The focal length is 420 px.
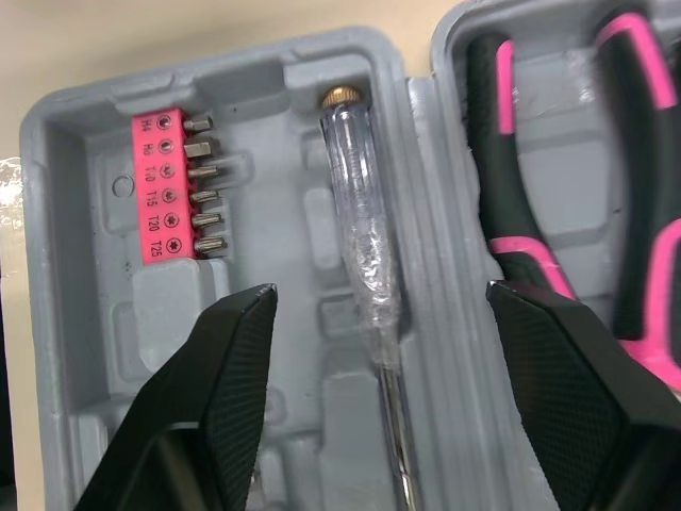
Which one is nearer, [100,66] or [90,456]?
[90,456]

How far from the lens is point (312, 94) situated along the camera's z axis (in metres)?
0.127

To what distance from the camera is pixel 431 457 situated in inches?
4.43

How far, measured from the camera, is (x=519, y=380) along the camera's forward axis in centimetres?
9.5

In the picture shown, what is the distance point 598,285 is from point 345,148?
83mm

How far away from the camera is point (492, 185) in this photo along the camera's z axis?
4.62 inches

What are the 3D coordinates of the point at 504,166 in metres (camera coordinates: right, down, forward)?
(0.046, -0.024, 0.117)

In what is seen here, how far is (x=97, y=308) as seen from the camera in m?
0.136

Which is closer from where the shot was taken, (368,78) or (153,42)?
(368,78)

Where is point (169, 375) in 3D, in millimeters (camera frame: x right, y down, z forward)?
(-27, 19, 65)

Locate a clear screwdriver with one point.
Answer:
(362, 245)

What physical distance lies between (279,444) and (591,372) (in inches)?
3.54

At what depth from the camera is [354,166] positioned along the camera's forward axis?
0.125 metres

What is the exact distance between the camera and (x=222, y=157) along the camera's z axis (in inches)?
5.29

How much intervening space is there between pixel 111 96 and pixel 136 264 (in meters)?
0.053

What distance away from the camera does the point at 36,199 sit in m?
0.127

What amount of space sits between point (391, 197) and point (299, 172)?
31 mm
